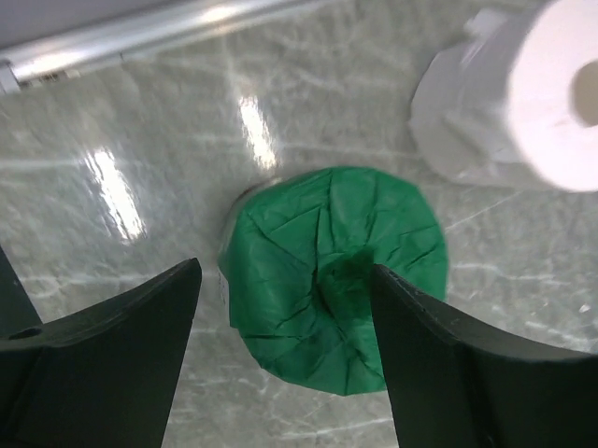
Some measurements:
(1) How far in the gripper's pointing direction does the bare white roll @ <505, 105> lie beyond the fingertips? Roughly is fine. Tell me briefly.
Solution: Estimated 9 centimeters.
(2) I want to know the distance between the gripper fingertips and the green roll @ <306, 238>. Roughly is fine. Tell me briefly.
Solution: Roughly 2 centimeters.
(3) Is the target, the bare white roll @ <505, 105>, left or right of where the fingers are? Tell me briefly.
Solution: That's right.
